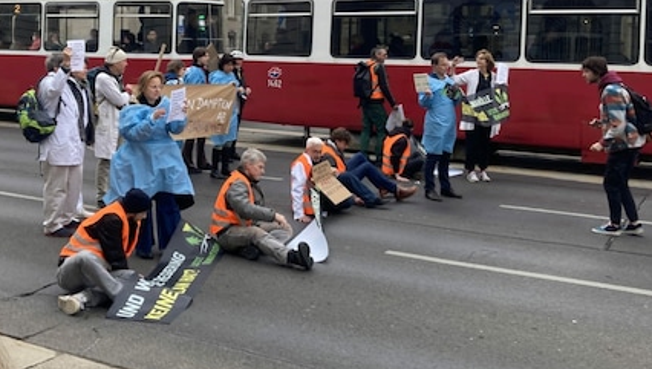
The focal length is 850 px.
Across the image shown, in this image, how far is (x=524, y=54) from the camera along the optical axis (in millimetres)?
14405

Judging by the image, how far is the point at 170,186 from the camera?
7.81 metres

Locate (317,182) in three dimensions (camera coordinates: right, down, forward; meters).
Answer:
(-0.10, -0.02, 9.77)

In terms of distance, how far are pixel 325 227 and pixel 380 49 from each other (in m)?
4.58

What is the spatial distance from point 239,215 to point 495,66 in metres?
7.02

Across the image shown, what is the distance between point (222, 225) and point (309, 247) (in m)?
0.86

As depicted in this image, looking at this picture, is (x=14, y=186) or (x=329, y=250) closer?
(x=329, y=250)

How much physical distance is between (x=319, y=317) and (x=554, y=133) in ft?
29.4

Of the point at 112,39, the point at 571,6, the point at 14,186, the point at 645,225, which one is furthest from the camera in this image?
the point at 112,39

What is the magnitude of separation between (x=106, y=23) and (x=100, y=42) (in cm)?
47

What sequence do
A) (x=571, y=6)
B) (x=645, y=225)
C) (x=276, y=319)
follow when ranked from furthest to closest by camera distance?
(x=571, y=6) > (x=645, y=225) > (x=276, y=319)

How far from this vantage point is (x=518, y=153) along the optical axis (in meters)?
16.4

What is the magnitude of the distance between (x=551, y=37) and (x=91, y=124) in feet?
27.1

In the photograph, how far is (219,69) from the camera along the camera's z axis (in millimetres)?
13151

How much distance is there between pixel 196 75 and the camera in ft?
42.5

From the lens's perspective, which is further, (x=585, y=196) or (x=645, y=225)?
(x=585, y=196)

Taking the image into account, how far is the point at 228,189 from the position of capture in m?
7.97

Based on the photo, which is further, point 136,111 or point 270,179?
point 270,179

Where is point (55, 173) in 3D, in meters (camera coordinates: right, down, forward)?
(-2.84, -0.11, 8.78)

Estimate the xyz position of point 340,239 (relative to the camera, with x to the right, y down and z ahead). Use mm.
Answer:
(153, 586, 9017)

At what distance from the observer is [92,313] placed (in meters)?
6.31

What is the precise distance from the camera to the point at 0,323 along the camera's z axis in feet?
19.6

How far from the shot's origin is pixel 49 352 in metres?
5.34
